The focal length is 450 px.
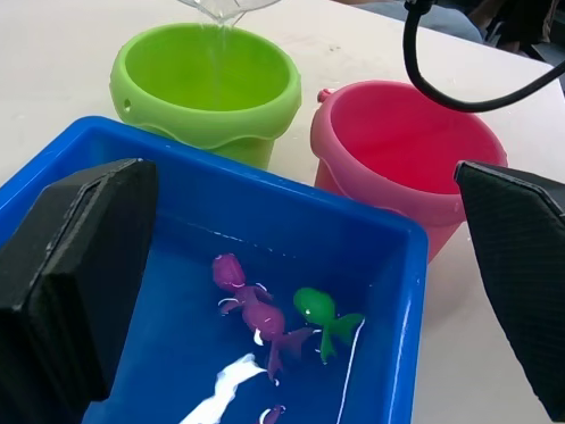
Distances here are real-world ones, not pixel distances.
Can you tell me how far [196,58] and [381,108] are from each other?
0.435ft

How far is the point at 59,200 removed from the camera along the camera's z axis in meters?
0.070

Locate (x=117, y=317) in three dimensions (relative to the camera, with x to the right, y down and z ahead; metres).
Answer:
(-0.027, 0.017, 0.073)

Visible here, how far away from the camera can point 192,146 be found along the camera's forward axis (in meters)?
0.247

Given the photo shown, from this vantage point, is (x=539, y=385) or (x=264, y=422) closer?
(x=539, y=385)

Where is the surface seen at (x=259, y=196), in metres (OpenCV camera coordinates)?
(-0.012, -0.009, 0.242)

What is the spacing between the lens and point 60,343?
0.063m

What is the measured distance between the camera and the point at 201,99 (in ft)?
1.064

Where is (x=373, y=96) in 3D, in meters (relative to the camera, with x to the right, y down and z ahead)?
(0.059, -0.075, 0.286)

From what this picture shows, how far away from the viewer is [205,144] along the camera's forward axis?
0.248 meters

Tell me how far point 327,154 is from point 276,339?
3.98 inches

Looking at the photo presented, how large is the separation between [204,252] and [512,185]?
204mm

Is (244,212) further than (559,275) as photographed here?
Yes

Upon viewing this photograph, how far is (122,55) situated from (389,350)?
8.59 inches

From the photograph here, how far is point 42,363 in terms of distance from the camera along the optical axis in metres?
0.061

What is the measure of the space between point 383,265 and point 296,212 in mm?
55

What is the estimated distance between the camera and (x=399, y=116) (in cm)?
29.8

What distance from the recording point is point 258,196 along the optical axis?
0.794 ft

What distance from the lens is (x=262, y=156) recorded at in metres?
0.276

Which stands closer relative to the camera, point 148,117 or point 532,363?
point 532,363

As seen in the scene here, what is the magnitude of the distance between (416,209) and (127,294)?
183 millimetres
